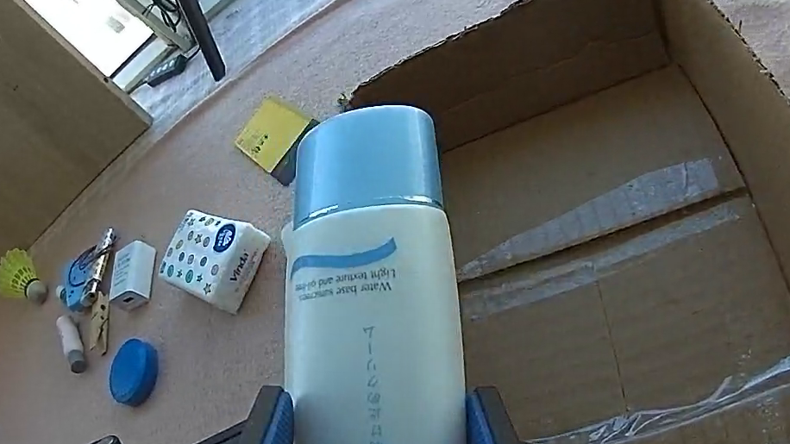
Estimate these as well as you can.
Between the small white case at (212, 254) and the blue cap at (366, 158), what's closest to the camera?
the blue cap
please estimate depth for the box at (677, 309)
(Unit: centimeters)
18.1 centimeters
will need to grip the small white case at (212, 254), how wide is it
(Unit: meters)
0.051 meters
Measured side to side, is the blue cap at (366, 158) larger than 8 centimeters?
no
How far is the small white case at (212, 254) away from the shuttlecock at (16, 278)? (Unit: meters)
0.376 meters
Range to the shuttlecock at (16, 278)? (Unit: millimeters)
517 millimeters
